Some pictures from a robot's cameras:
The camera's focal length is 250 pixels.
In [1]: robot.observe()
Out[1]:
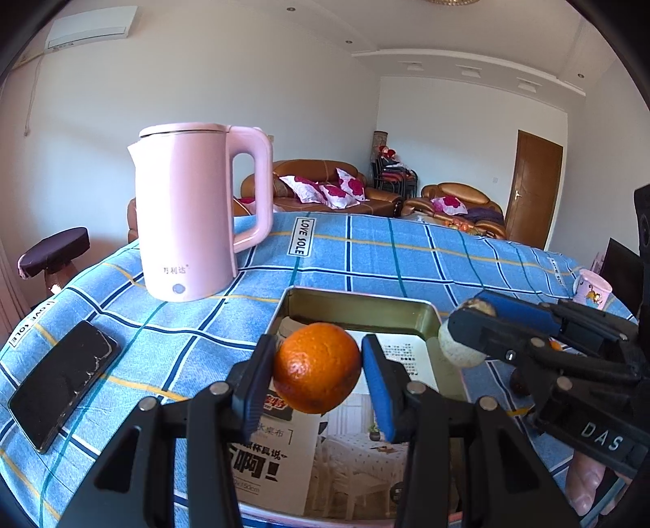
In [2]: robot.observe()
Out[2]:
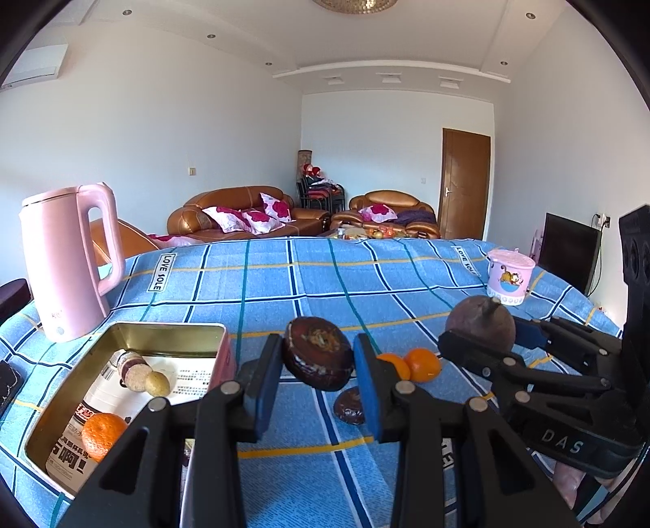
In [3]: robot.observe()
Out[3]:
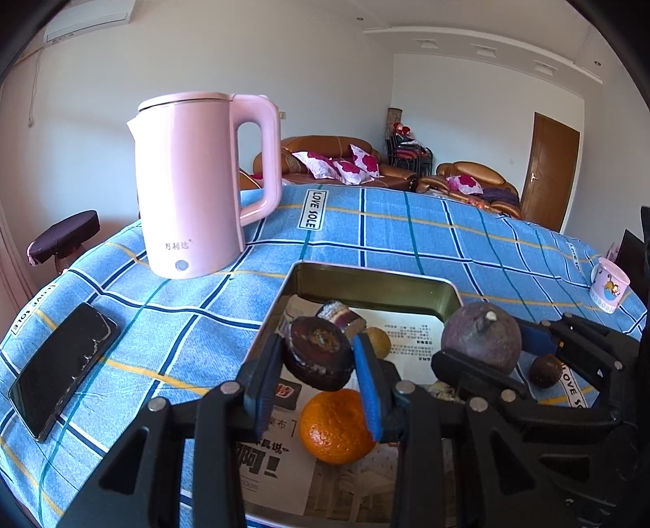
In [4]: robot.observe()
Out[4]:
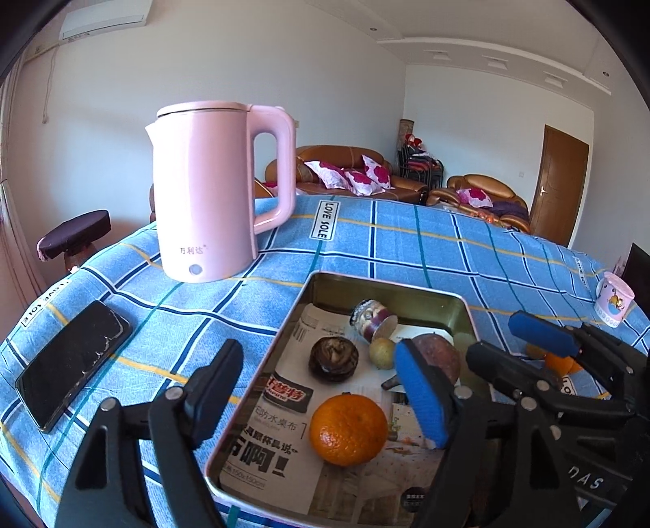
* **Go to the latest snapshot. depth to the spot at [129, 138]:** 129.4 centimeters
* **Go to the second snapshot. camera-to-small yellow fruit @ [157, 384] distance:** 17.1 centimeters
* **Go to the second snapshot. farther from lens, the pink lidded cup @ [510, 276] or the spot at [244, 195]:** The spot at [244, 195]
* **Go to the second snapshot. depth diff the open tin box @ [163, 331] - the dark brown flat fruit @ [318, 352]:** 11.3 centimeters
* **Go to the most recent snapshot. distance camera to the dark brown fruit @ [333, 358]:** 17.4 centimeters
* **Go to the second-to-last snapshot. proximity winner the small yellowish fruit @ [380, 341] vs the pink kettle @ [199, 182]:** The small yellowish fruit
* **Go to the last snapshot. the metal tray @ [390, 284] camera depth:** 22.3 centimeters
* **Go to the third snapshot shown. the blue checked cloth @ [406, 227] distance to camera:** 36.6 centimeters
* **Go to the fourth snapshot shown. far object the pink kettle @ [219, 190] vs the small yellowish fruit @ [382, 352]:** The pink kettle
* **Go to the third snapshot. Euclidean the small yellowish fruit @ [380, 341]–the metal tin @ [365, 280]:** 6.3 centimeters
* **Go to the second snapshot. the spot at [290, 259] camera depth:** 43.4 centimeters
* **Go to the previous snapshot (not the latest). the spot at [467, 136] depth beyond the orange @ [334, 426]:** 293.3 centimeters
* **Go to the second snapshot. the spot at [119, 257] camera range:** 28.3 centimeters
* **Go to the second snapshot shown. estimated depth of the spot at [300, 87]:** 353.7 centimeters
